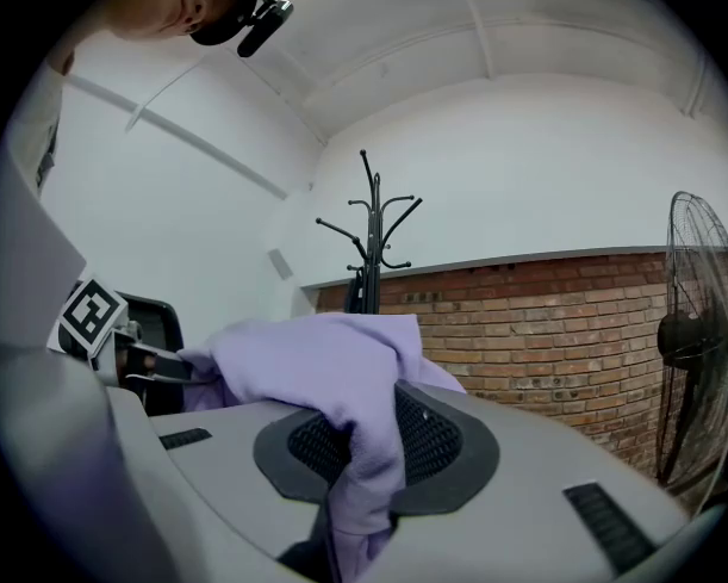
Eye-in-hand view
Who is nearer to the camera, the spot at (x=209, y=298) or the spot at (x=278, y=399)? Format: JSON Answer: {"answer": "spot at (x=278, y=399)"}
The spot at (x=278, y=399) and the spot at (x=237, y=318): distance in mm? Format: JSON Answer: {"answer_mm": 1161}
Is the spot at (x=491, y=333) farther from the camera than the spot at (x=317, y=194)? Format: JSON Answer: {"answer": false}
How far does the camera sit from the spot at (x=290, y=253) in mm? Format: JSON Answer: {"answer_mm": 1184}
